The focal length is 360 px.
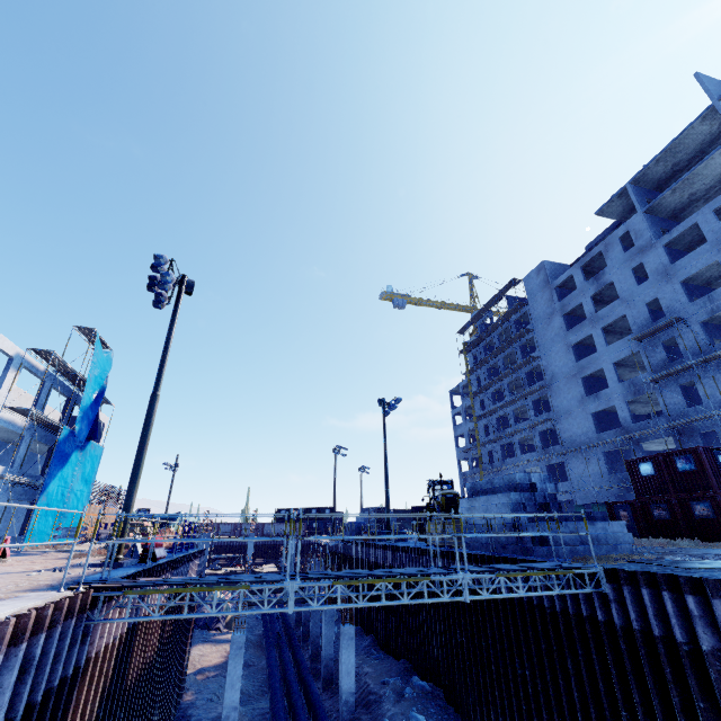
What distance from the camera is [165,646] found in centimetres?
1366

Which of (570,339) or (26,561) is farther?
(570,339)

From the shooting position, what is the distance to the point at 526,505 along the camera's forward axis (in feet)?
46.8

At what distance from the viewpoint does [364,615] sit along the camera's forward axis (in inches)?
1109

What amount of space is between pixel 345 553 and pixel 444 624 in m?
21.1

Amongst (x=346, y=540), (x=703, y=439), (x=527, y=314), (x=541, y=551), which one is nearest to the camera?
(x=541, y=551)

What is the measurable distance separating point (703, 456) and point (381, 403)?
20.9 metres

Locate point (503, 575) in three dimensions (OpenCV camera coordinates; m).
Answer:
(3.45, 5.20, 8.73)

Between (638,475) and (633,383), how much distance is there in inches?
494

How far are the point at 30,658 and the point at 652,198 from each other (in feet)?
166

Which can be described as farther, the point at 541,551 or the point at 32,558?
the point at 32,558

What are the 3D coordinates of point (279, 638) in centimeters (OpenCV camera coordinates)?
(-561, 1933, 2509)

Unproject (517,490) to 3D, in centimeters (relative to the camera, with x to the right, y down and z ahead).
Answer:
(644, 534, 1478)

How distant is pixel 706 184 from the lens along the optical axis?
104 feet

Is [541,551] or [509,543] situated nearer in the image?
[541,551]

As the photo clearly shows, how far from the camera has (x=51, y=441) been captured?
91.1 feet

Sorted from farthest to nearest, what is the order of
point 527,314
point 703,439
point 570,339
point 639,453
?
point 527,314, point 570,339, point 639,453, point 703,439

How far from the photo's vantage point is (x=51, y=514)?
84.0 ft

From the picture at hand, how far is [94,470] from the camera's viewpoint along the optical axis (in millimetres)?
31453

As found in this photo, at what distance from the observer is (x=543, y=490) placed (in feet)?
48.5

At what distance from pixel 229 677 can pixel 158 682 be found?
10.7 feet

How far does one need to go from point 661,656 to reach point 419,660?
569 inches

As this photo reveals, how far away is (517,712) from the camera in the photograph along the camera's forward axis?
38.9ft
